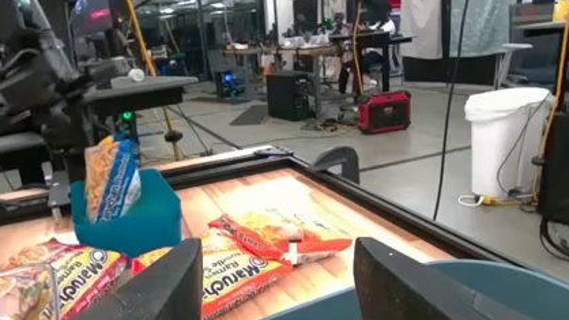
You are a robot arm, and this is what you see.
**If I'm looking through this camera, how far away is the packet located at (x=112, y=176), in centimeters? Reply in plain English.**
The estimated depth of the packet located at (x=112, y=176) from the camera is 46.9cm.

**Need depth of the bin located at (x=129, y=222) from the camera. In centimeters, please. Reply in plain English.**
The range from the camera to the bin located at (x=129, y=222) is 47.7cm.

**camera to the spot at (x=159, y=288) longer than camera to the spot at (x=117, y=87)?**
Nope

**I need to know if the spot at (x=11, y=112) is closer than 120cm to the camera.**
Yep

